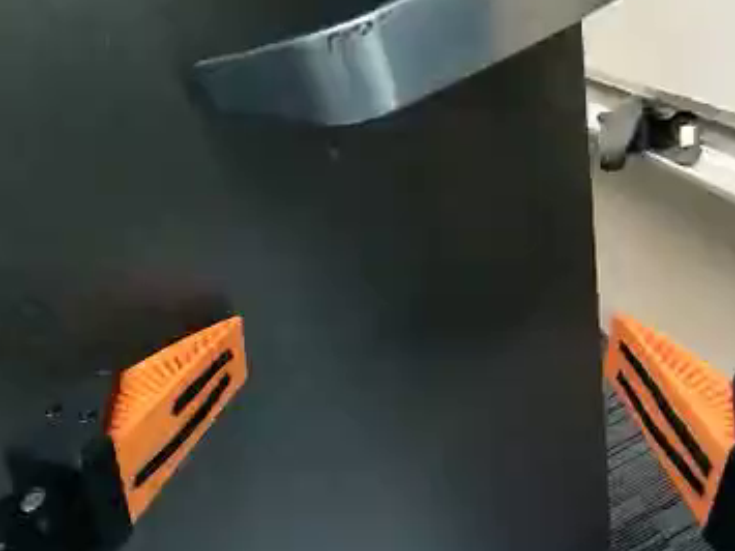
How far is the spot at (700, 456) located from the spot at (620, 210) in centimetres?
98.0 centimeters
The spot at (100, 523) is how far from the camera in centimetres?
12.5 centimeters
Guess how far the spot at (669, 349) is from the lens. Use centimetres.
14.9 centimeters
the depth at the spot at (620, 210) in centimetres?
98.1 centimeters
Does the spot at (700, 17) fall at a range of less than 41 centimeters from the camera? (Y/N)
N
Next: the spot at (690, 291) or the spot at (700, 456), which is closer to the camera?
the spot at (700, 456)
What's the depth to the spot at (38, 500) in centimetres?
11.2 centimeters
